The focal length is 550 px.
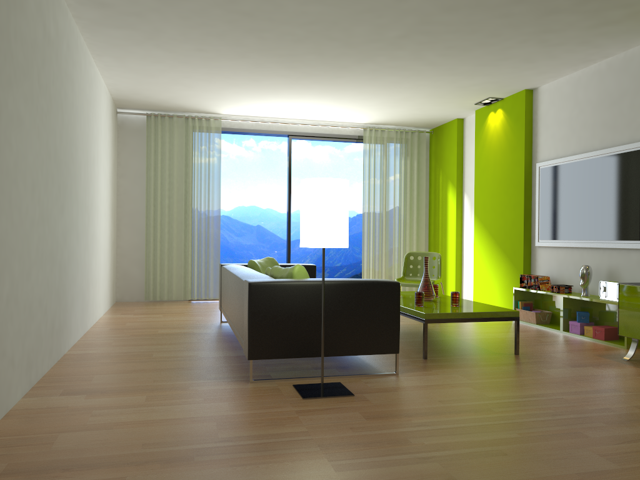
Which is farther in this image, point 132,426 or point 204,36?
point 204,36

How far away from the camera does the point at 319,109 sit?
7.42 metres

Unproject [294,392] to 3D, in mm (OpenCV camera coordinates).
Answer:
(-152, 890, 3240)

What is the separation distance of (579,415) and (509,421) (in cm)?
41

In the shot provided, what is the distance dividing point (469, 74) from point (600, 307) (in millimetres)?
2669

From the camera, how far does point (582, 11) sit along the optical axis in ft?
13.7

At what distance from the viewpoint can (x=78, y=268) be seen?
4753mm

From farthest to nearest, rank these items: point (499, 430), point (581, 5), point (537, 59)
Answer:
1. point (537, 59)
2. point (581, 5)
3. point (499, 430)

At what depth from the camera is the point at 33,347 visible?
3301 millimetres

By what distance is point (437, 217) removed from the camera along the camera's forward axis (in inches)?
333

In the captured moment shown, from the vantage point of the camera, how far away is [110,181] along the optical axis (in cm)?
693

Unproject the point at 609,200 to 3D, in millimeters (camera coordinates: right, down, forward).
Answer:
(2704, -365, 5173)

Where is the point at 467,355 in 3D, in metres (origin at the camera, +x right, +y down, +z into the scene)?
(1.15, 0.90, 4.33)

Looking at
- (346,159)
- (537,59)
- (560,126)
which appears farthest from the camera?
(346,159)

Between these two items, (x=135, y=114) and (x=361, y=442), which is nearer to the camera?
(x=361, y=442)

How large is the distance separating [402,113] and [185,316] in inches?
156

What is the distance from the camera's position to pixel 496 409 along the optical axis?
2944mm

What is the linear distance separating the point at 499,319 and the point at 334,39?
273 cm

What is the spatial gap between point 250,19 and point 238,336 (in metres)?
2.48

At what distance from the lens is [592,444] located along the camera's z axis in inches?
96.9

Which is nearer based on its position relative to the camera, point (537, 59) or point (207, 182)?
point (537, 59)

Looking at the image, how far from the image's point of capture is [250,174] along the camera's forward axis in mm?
14259

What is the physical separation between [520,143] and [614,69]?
54.6 inches
